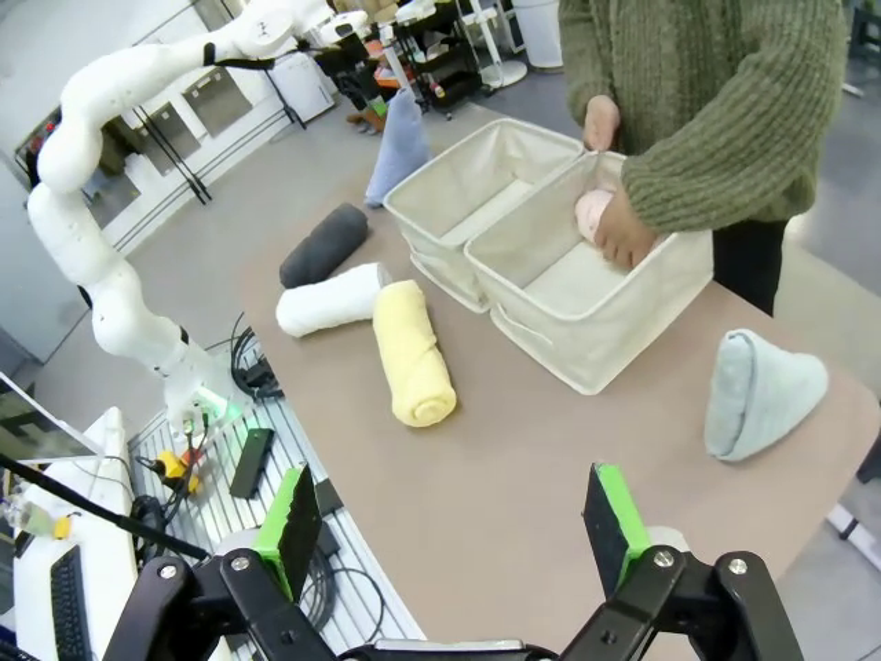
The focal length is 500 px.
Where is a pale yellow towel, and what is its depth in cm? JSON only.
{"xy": [423, 395], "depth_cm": 62.7}
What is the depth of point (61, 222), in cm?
66.6
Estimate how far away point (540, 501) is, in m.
0.56
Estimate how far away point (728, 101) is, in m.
0.42
